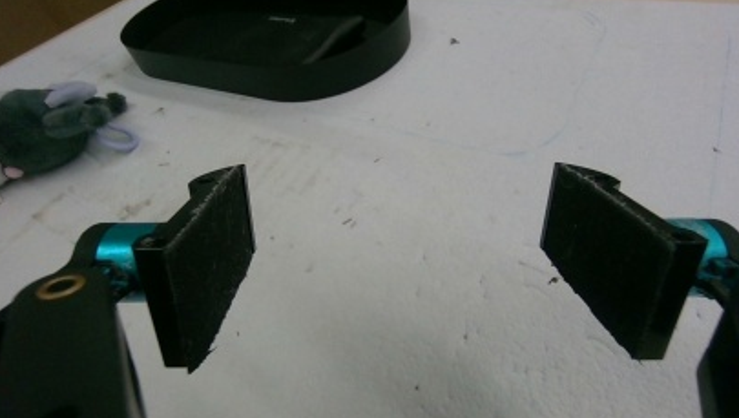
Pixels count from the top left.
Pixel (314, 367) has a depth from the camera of 16.2 centimetres.
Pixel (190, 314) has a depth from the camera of 7.6 centimetres.
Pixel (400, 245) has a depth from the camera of 19.4 centimetres.
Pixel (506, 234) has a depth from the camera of 18.7 centimetres.
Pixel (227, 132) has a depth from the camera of 28.6 centimetres.
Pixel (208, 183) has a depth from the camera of 9.5 centimetres.
